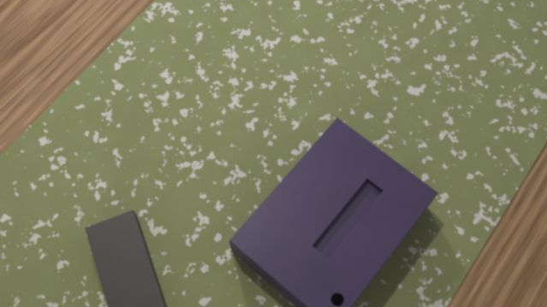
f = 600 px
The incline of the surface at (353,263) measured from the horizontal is 0°.
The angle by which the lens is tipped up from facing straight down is 21°.
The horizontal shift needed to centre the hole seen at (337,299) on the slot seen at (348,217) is 5.0 centimetres.
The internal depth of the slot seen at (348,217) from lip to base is 0.5 centimetres.
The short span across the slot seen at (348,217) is 1.3 centimetres.
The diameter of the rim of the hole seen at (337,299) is 0.8 centimetres.
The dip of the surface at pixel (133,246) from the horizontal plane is 0°.
